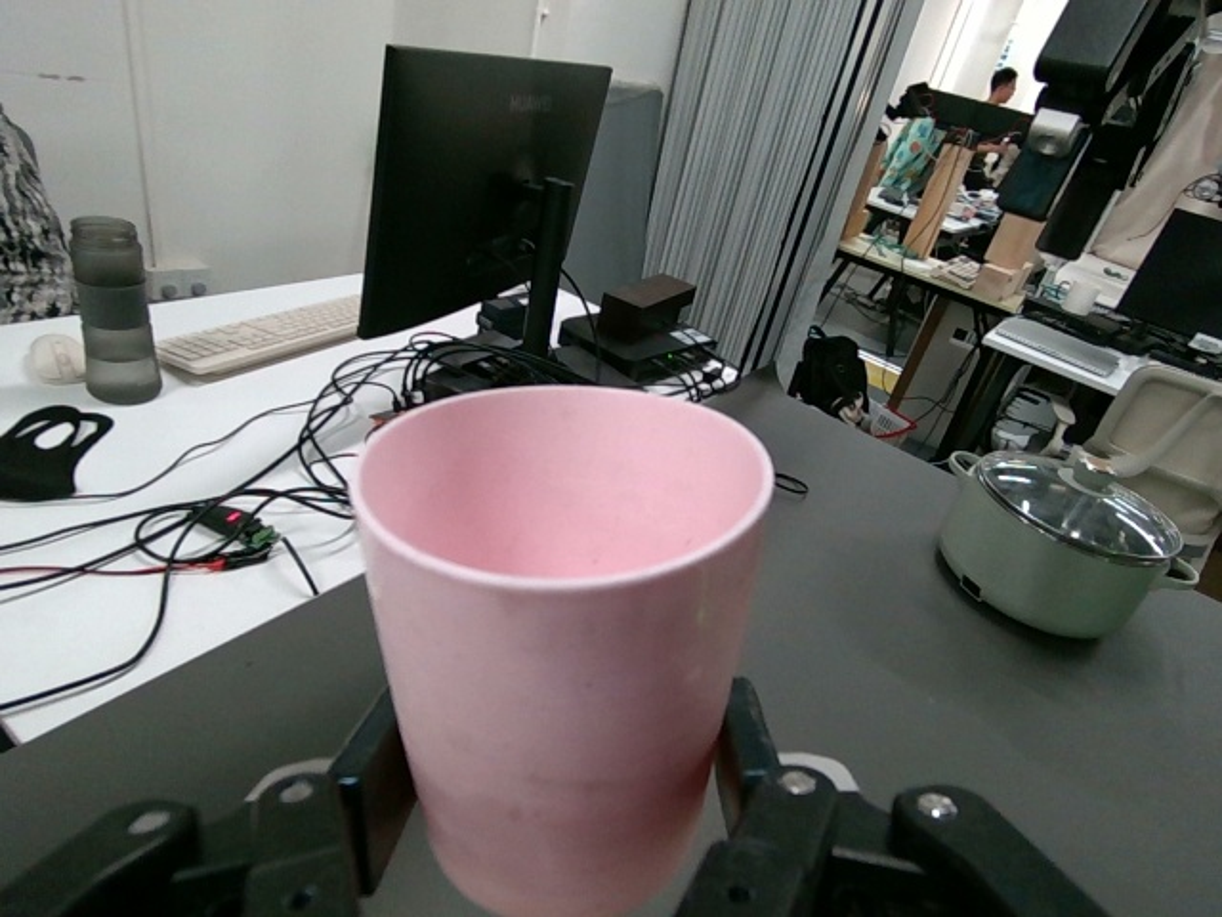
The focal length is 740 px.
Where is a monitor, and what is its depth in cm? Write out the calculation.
Pixel: (485, 138)
Opposite edges: (474, 302), (498, 59)
Size in the image = √((498 − 474)² + (302 − 59)²) = 244 px
Real size ≈ 30.2 cm
Depth = focal length × real size / size in the image = 740 × 30.2 / 244 = 91.6 cm
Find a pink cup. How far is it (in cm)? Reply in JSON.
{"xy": [562, 535], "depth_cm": 15.9}
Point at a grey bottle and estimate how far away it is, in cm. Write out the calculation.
Pixel: (107, 258)
Opposite edges: (103, 216), (126, 404)
Size in the image = √((126 − 103)² + (404 − 216)²) = 189 px
Real size ≈ 22.2 cm
Depth = focal length × real size / size in the image = 740 × 22.2 / 189 = 86.9 cm
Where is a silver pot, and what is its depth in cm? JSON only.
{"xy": [1045, 539], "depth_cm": 84.8}
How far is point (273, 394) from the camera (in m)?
1.003
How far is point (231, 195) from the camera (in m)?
2.185
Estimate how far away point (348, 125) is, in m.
2.384
